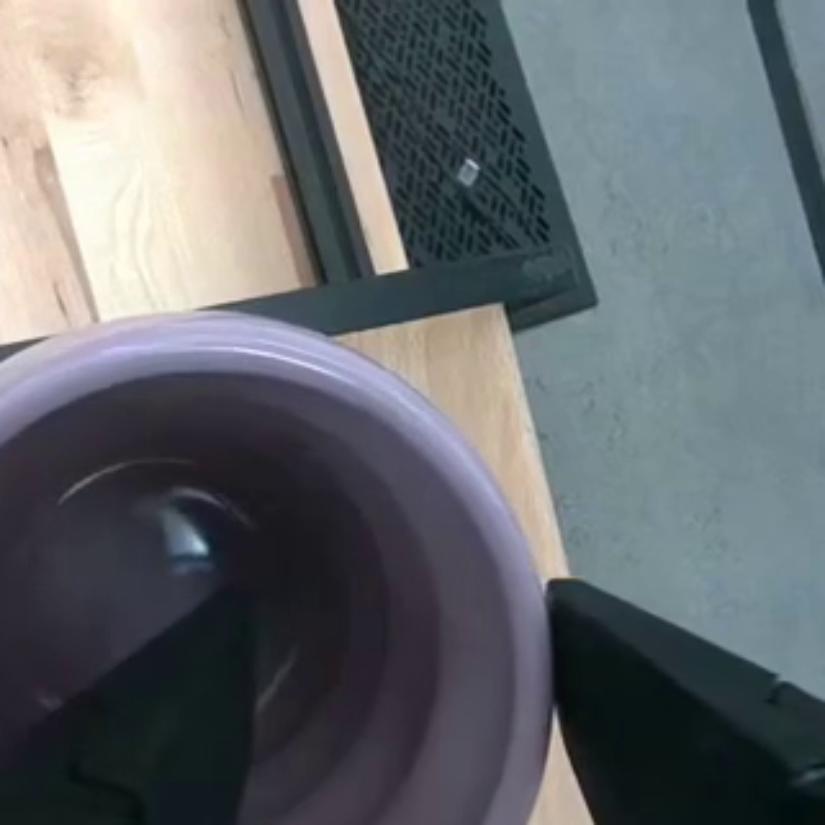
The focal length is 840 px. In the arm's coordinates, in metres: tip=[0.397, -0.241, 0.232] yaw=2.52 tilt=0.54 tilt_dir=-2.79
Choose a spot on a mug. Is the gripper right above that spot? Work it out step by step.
Mug: at (181, 453)
Where the gripper would land: (353, 600)
Offset right in the picture: about -0.025 m
Offset up in the picture: about 0.023 m
Picture right, in the arm's axes = (cos(yaw), sin(yaw)) = (cos(2.52), sin(2.52)) = (-0.813, 0.582)
Picture up, in the arm's axes = (-sin(yaw), cos(yaw)) = (-0.582, -0.813)
Move = offset right * picture right + offset up * picture up = -0.025 * (-0.813, 0.582) + 0.023 * (-0.582, -0.813) = (0.007, -0.033) m
Goal = tip + move = (0.397, -0.241) + (0.007, -0.033) = (0.404, -0.274) m
Length of the move = sqrt(0.007^2 + (-0.033)^2) = 0.034 m
Lined up (within 0.02 m)? 0.034 >= 0.02, so no
